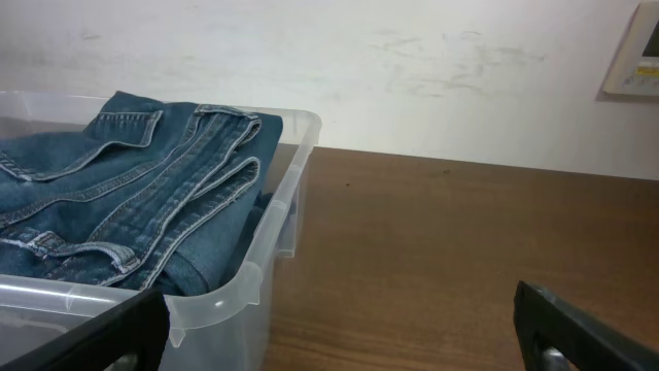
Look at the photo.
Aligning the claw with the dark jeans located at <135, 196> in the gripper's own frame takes 137 mm to the left and 35 mm down.
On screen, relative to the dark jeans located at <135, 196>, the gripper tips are lower.
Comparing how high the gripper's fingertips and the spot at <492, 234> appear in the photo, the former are lower.
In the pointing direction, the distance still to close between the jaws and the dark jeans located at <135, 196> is 138 mm.
